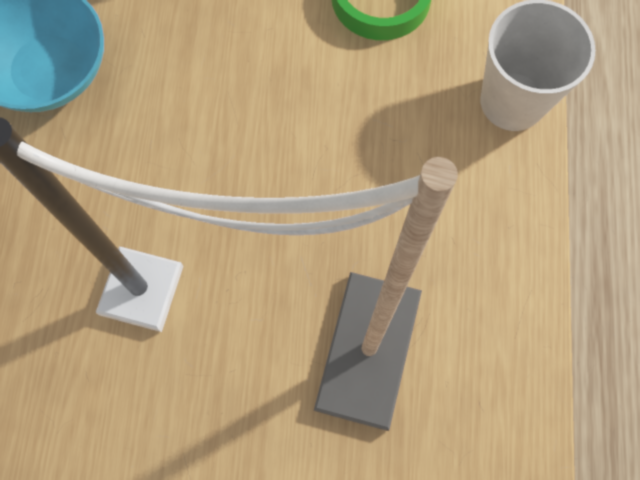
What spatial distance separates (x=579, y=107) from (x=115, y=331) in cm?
128.5

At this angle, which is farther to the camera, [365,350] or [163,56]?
[163,56]

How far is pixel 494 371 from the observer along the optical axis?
2.022ft

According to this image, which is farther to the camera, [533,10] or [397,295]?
[533,10]

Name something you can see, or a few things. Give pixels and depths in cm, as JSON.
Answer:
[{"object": "cup", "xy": [533, 60], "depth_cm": 67.0}]

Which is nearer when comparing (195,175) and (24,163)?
(24,163)

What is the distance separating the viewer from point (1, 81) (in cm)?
67.9

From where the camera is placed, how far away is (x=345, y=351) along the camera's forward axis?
1.987 ft

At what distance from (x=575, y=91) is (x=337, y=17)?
1077mm

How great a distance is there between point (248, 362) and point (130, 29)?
1.071ft

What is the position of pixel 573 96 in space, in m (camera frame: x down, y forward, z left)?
(-0.305, 1.640, -0.539)

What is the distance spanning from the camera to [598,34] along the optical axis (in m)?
1.684

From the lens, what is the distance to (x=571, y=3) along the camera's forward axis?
1707 mm

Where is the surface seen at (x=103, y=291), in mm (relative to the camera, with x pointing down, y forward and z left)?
(41, 621, 174)

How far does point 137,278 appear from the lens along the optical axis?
586mm

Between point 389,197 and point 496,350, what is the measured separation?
0.372 metres

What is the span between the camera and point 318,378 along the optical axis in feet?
2.015

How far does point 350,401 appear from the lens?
1.949 feet
